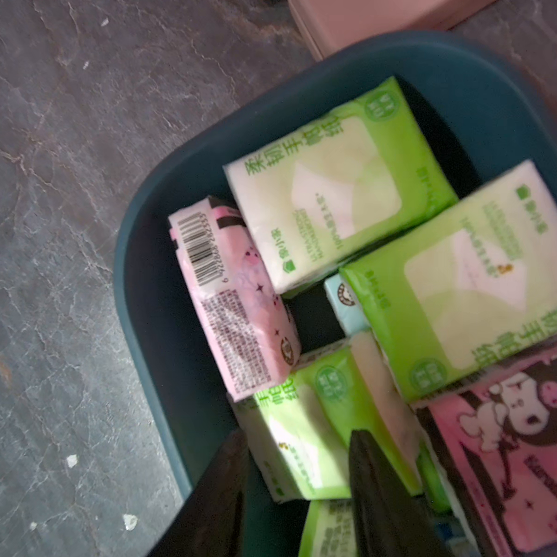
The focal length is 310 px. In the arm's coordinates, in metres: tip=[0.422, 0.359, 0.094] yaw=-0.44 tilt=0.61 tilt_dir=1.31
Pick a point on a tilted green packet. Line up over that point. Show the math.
Tilted green packet: pixel (297, 434)
Where the gripper would land: (303, 422)
Gap right in the image: about -0.004 m
Gap up in the image: about -0.006 m
Image right, in the arm's axes = (cos(yaw), sin(yaw)) = (cos(-0.44), sin(-0.44)) = (0.905, -0.426)
Image up, in the arm's axes = (-sin(yaw), cos(yaw)) = (0.426, 0.905)
Move = gap right * image right + gap up * image up = -0.004 * (0.905, -0.426) + (-0.006) * (0.426, 0.905) = (-0.006, -0.004) m
Goal = tip + move = (0.422, 0.359) + (-0.006, -0.004) = (0.416, 0.355) m
Distance to move = sqrt((-0.006)^2 + (-0.004)^2) = 0.007 m
Lined up already (within 0.02 m)? 0.007 < 0.02, so yes
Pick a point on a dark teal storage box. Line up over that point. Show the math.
Dark teal storage box: pixel (144, 217)
Where the gripper would land: (303, 422)
Gap right in the image: about -0.061 m
Gap up in the image: about 0.073 m
Image right, in the arm's axes = (cos(yaw), sin(yaw)) = (cos(-0.44), sin(-0.44)) = (0.905, -0.426)
Image up, in the arm's axes = (-sin(yaw), cos(yaw)) = (0.426, 0.905)
Move = gap right * image right + gap up * image up = -0.061 * (0.905, -0.426) + 0.073 * (0.426, 0.905) = (-0.024, 0.092) m
Goal = tip + move = (0.422, 0.359) + (-0.024, 0.092) = (0.398, 0.451) m
Distance to move = sqrt((-0.024)^2 + 0.092^2) = 0.095 m
Lined up already (within 0.02 m)? 0.095 >= 0.02, so no
